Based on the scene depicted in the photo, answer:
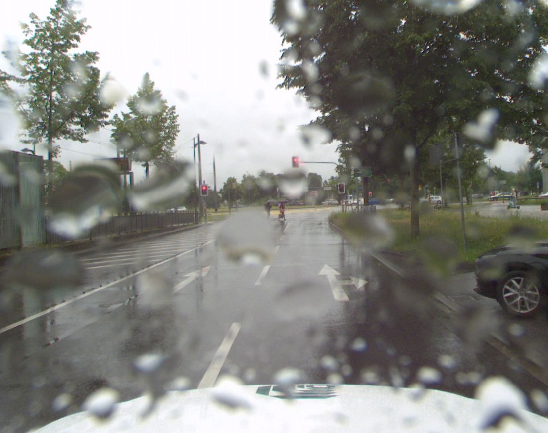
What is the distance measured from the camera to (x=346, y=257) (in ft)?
140

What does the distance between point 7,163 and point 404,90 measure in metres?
11.0

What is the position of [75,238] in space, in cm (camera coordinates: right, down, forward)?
(-667, 72, 1646)

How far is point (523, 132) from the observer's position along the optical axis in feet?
43.3

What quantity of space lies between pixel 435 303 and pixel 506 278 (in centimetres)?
119

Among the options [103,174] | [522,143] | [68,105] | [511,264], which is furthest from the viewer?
[103,174]

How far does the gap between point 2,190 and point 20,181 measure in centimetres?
63

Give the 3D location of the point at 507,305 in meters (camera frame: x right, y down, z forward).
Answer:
(3.03, 1.13, 6.18)

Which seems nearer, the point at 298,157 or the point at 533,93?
the point at 533,93

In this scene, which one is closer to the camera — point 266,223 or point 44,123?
point 44,123

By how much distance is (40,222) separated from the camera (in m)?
14.5

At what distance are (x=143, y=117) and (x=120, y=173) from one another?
429 centimetres

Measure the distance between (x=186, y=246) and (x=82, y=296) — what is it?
33.4 ft

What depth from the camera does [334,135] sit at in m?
25.2

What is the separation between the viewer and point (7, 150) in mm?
12871

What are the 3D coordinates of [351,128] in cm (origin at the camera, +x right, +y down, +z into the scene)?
(356, -397, 2179)

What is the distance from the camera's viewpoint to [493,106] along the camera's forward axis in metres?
13.1

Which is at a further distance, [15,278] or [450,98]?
[450,98]

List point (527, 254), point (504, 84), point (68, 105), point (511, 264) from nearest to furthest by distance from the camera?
1. point (527, 254)
2. point (511, 264)
3. point (504, 84)
4. point (68, 105)

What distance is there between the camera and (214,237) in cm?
2335

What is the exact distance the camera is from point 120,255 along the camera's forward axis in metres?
15.5

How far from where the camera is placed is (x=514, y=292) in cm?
613

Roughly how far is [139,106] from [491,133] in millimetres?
18246
